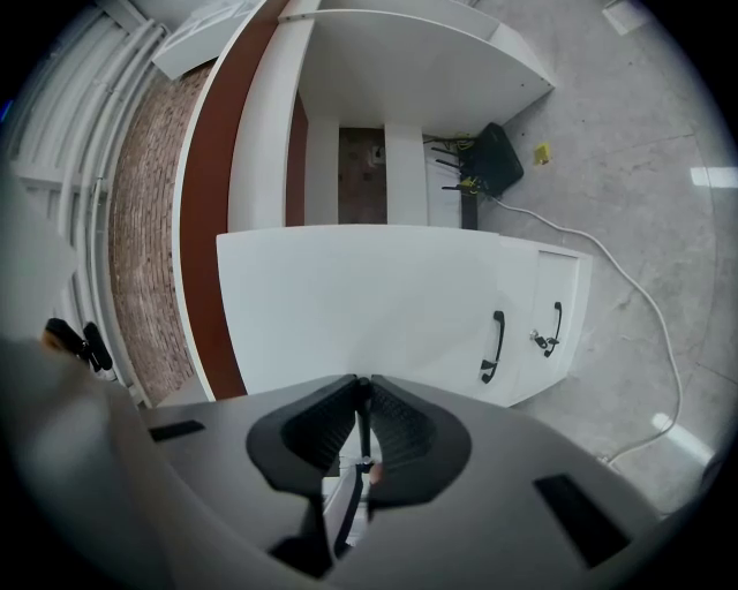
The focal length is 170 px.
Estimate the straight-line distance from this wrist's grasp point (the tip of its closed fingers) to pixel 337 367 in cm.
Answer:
1.4

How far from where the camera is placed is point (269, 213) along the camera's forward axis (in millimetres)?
181

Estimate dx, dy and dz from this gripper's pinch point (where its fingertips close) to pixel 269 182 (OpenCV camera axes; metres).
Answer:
(-0.113, -0.187, 0.069)

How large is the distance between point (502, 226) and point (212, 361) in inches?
34.12

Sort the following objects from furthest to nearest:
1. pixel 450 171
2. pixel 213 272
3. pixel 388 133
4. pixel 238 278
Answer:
1. pixel 450 171
2. pixel 388 133
3. pixel 213 272
4. pixel 238 278

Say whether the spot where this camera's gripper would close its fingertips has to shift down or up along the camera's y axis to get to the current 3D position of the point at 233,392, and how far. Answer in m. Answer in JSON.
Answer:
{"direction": "down", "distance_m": 0.075}

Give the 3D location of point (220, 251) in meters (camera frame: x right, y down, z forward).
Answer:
(-0.097, -0.027, 0.093)

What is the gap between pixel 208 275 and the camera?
0.150m

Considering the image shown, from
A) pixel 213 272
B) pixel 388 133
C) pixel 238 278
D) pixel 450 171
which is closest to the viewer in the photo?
pixel 238 278

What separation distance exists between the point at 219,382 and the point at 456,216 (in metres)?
0.859

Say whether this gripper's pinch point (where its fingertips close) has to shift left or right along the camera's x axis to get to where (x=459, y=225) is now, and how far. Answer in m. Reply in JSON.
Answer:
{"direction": "right", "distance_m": 0.400}

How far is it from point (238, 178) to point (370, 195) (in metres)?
0.613

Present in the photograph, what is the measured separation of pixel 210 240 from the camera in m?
0.151

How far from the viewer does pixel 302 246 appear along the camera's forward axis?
9.8 cm

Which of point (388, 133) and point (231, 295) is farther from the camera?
point (388, 133)

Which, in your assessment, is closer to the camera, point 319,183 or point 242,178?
point 242,178

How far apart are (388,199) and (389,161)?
0.496 feet

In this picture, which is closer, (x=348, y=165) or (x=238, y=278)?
(x=238, y=278)

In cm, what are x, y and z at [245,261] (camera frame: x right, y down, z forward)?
(-7.8, -2.0, 9.6)

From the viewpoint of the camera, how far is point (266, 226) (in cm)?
18.2

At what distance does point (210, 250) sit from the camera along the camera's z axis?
152 millimetres

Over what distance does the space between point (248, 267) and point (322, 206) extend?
24.67 inches

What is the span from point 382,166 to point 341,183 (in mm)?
196

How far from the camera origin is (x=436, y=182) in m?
0.602

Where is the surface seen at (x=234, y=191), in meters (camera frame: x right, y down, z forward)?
(-0.170, -0.128, 0.171)

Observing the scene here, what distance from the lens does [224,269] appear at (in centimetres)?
9.5

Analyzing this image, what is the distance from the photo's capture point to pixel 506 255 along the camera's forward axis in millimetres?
208
